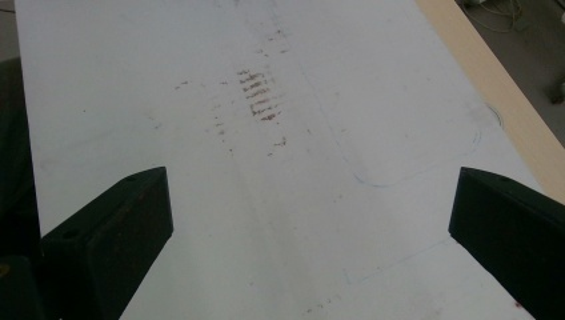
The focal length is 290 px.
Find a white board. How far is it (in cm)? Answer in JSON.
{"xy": [311, 116], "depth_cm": 33.0}
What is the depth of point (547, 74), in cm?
140.7
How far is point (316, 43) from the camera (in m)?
0.369
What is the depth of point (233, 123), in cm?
31.8
